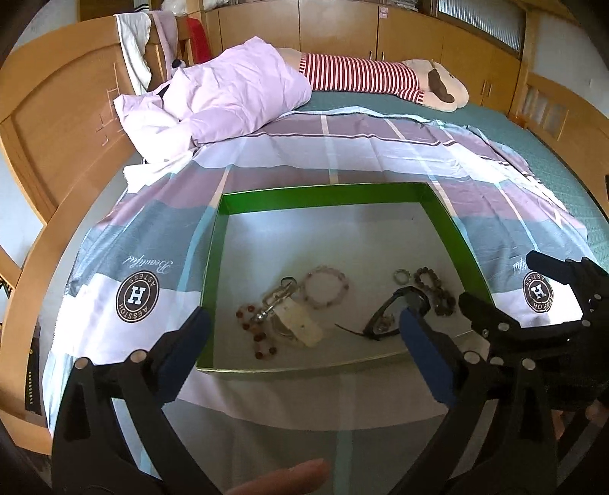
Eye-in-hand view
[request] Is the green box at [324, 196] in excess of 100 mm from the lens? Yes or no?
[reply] Yes
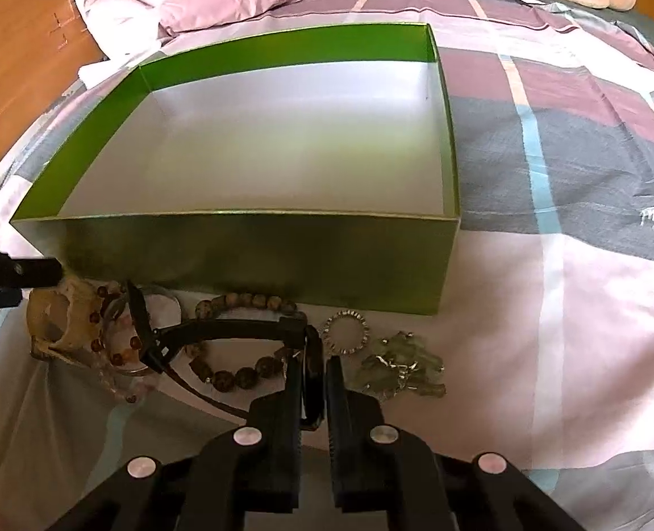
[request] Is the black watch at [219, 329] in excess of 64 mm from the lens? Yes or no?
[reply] Yes
